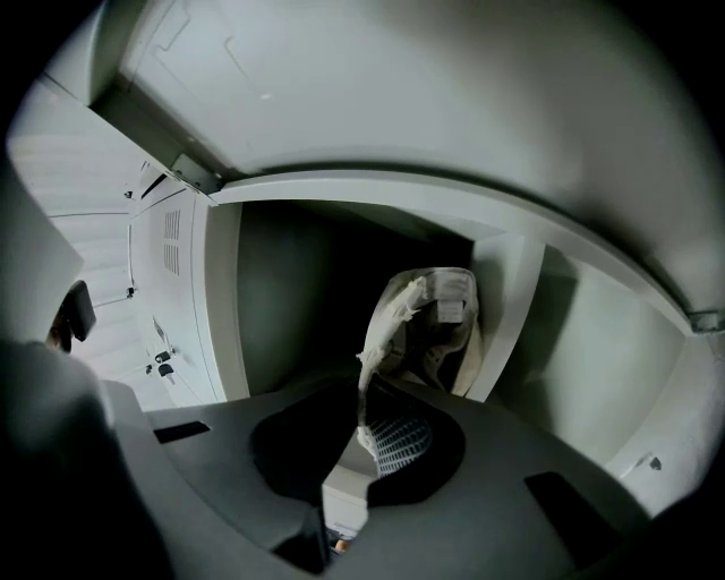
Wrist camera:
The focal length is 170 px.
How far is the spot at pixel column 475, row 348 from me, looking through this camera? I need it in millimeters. Somewhere near 120 mm.
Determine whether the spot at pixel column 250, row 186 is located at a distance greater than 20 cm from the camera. no
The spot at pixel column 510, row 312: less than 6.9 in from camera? yes
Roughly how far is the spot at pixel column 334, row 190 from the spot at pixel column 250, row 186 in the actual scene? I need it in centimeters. Roughly 4.7 cm in a straight line.
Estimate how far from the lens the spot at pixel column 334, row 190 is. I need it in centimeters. Approximately 5.9 cm.
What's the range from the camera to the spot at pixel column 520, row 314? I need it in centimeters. I'd estimate 9.2 cm.
